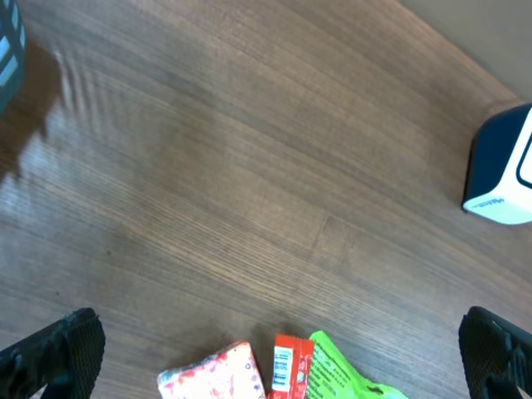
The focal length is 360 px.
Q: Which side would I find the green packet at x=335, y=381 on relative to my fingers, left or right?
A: right
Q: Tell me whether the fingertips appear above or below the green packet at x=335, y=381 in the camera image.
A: above
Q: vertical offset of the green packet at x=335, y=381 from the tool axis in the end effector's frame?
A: down by 0.209 m
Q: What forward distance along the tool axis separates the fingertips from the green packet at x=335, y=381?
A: 0.142 m
